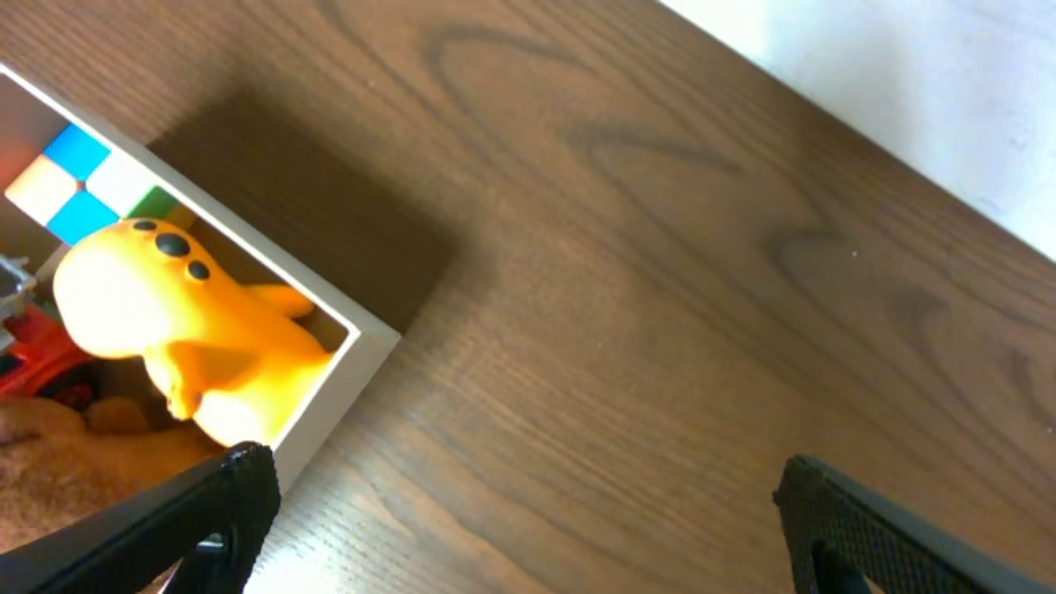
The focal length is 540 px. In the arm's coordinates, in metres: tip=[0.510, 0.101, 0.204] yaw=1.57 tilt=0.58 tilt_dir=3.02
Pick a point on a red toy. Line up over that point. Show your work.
Red toy: at (45, 368)
Spot straight below the gripper: (493, 409)
Gap right in the image ≈ -0.214 m
Gap up in the image ≈ 0.021 m
Image right, in the arm's axes = (cos(yaw), sin(yaw)) = (cos(1.57), sin(1.57)) = (0.001, 1.000)
Image up, in the arm's axes = (-sin(yaw), cos(yaw)) = (-1.000, 0.001)
Move = gap right × image right + gap up × image up = -0.214 × (0.001, 1.000) + 0.021 × (-1.000, 0.001) = (-0.021, -0.214) m
Target = tip + move = (0.510, 0.101) + (-0.021, -0.214) = (0.489, -0.113) m
Distance to move = √((-0.021)² + (-0.214)²) = 0.215 m
Lined up before moving (within 0.02 m)? 0.215 ≥ 0.02, so no
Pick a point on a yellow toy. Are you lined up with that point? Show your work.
Yellow toy: at (152, 304)
Spot straight below the gripper: (493, 409)
Gap right in the image ≈ -0.148 m
Gap up in the image ≈ 0.049 m
Image right, in the arm's axes = (cos(yaw), sin(yaw)) = (cos(1.57), sin(1.57)) = (0.001, 1.000)
Image up, in the arm's axes = (-sin(yaw), cos(yaw)) = (-1.000, 0.001)
Move = gap right × image right + gap up × image up = -0.148 × (0.001, 1.000) + 0.049 × (-1.000, 0.001) = (-0.049, -0.148) m
Target = tip + move = (0.510, 0.101) + (-0.049, -0.148) = (0.461, -0.047) m
Distance to move = √((-0.049)² + (-0.148)²) = 0.156 m
Lined up (within 0.02 m)? 0.156 ≥ 0.02, so no
